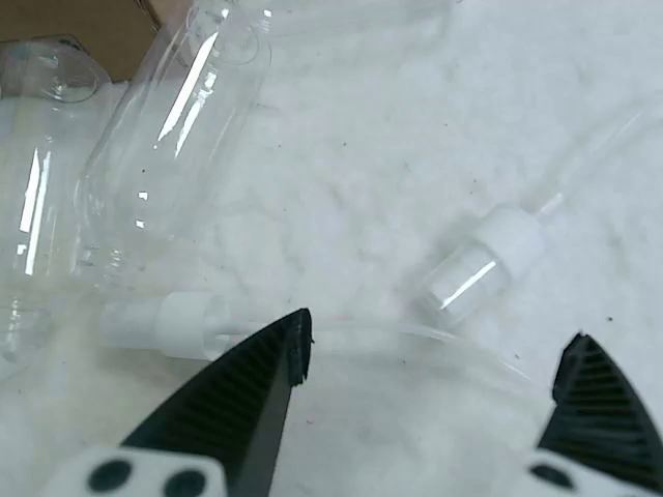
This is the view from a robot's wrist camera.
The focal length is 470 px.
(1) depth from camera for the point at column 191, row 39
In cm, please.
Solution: Its depth is about 20.9 cm.
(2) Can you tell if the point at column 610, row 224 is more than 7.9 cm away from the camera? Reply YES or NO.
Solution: YES
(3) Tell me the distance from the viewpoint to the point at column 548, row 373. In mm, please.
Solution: It's 149 mm away.
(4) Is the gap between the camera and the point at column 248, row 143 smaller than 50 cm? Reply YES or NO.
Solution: YES
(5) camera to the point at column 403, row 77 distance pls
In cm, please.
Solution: Roughly 19.3 cm.
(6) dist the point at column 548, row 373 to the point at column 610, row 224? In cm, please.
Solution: It's about 5.7 cm.
